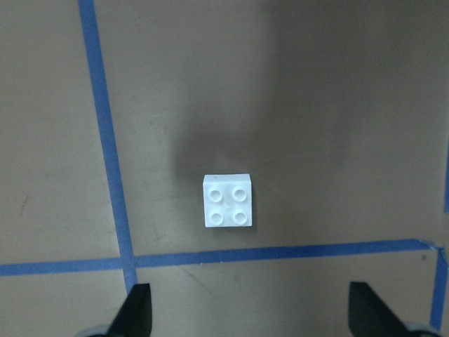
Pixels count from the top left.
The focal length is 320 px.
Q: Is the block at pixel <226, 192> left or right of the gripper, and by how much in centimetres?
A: left by 1.2 cm
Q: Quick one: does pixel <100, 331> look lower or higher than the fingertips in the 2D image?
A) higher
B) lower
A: B)
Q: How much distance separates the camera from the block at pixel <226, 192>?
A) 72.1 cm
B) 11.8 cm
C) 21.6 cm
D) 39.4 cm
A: C)
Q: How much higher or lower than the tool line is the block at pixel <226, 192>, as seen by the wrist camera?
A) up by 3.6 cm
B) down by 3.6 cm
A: A)
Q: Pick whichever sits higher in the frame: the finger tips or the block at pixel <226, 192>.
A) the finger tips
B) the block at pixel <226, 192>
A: B)
